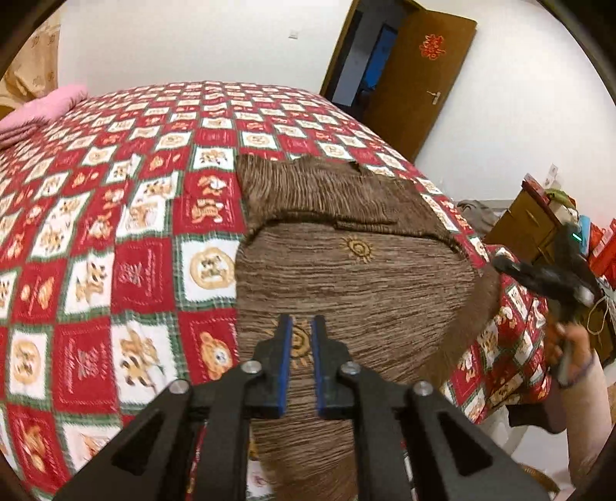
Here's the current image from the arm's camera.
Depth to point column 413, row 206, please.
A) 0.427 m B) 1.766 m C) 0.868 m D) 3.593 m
A
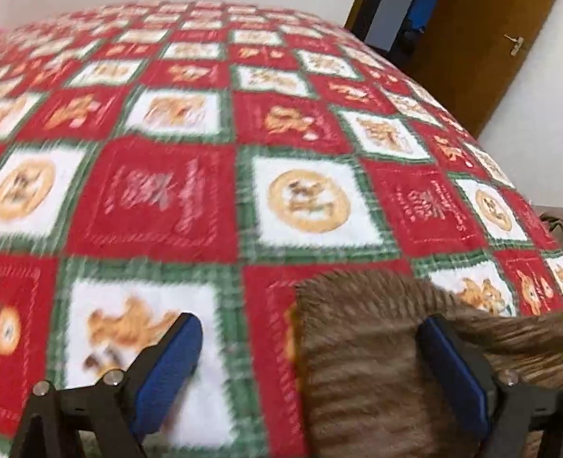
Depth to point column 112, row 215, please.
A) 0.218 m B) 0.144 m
B
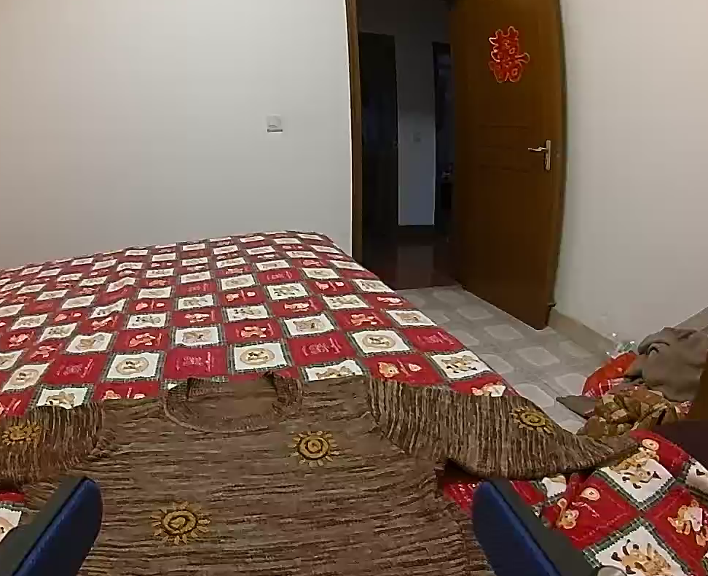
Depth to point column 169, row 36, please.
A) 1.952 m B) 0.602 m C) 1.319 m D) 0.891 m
A
